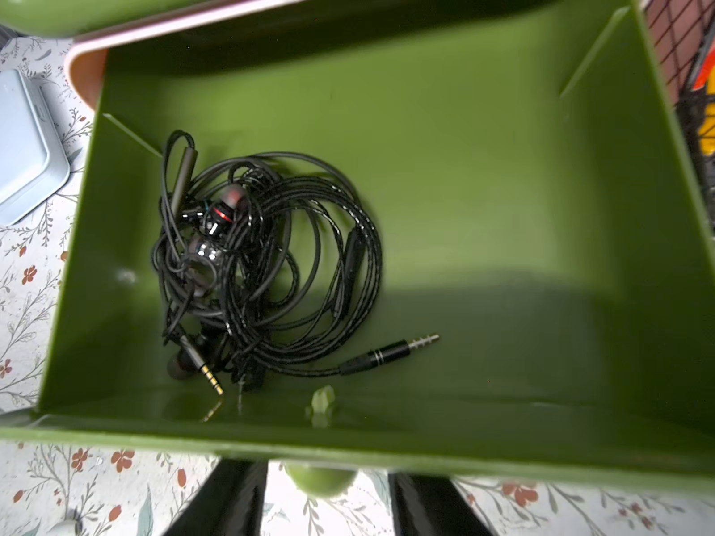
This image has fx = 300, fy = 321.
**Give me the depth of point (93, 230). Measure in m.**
0.107 meters

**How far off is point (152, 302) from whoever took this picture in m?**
0.125 meters

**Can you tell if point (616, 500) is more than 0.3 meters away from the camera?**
no

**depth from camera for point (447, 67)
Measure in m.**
0.122 meters

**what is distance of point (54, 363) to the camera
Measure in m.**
0.095 meters

